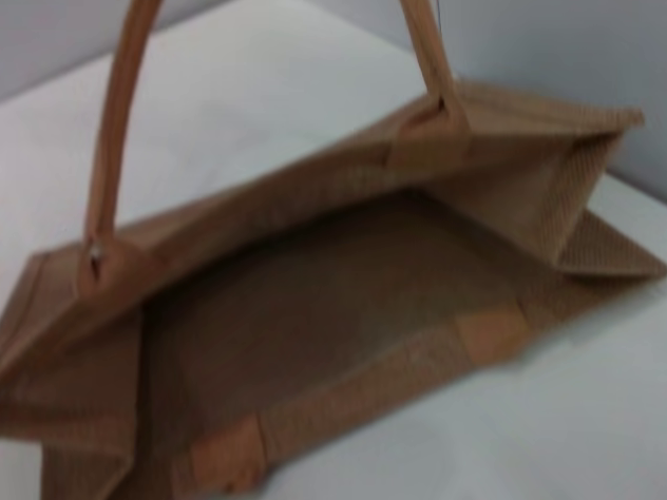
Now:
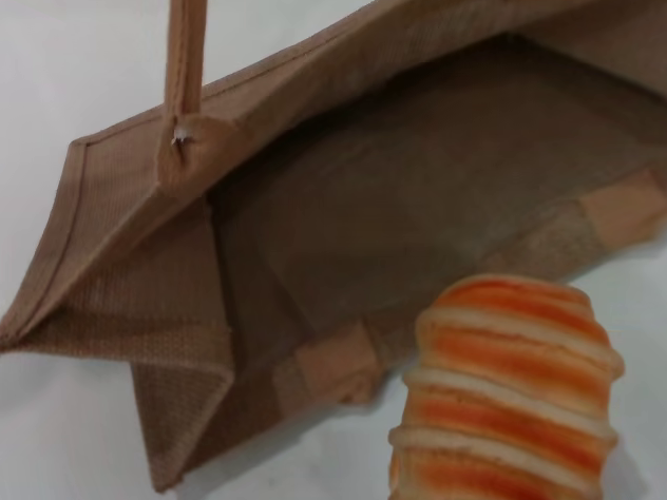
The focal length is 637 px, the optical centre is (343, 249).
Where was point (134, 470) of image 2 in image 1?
out of view
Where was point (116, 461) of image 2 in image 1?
out of view
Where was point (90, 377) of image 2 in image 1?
[24, 462]
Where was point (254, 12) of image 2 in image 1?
[211, 154]
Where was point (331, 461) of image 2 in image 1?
out of view
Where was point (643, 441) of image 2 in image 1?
out of view
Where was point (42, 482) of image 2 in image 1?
out of view
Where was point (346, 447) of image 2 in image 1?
out of view
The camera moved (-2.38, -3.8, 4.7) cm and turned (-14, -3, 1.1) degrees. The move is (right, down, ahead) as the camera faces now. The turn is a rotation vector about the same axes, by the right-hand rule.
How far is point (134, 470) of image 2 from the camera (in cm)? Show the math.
Same point in image 1: out of view, so can't triangulate
Depth: about 31.3 cm
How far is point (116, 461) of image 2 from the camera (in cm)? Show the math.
Same point in image 1: out of view, so can't triangulate
Depth: about 31.8 cm
